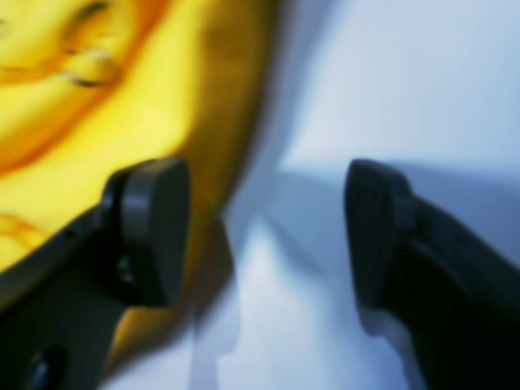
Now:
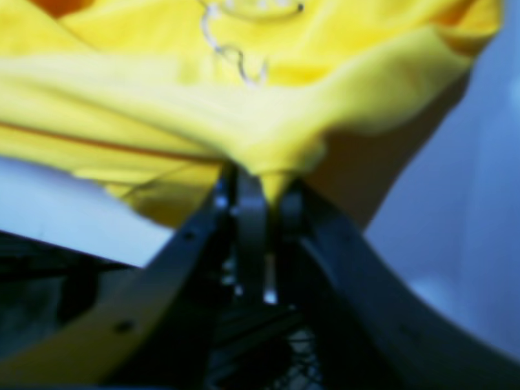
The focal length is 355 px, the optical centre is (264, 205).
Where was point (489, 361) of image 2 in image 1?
on the gripper
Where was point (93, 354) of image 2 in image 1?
on the gripper
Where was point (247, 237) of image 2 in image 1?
moved
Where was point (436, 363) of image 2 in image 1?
on the gripper
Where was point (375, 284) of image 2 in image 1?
on the gripper
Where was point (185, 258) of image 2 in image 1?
on the gripper
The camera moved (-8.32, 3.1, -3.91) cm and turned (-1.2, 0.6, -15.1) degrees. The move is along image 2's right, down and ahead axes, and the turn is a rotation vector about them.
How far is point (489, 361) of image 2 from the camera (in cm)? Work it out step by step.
In image 1: it moves with the camera, so can't triangulate
Estimated depth ~ 5.1 cm
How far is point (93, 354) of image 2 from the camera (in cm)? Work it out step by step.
In image 1: it moves with the camera, so can't triangulate
Estimated depth ~ 5.0 cm
